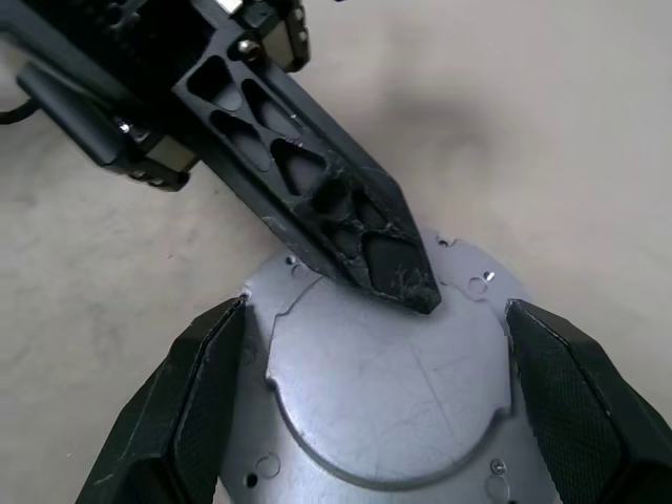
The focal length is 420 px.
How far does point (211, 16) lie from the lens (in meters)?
0.085

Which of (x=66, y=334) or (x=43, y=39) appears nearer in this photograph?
(x=43, y=39)

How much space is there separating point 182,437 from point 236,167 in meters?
0.055

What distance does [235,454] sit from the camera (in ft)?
0.282

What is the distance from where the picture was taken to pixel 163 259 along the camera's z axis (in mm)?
147

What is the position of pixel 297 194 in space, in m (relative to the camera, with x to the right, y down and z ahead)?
(-0.007, -0.012, 0.091)

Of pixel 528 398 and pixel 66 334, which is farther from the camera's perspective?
pixel 66 334

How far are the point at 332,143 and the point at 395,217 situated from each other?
0.072ft

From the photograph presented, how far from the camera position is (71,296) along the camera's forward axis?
0.459ft

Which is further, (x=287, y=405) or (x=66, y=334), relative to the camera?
(x=66, y=334)

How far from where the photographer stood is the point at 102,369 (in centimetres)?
12.7

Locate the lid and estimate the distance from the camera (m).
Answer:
(378, 389), 0.090 m

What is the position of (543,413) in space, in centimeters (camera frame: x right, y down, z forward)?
(4.3, 3.3, 8.2)

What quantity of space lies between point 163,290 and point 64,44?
0.280ft

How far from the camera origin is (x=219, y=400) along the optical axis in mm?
81

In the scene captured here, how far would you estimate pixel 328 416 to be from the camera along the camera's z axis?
87 millimetres

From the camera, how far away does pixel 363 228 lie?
0.094 meters

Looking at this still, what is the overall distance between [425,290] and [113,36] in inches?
3.23
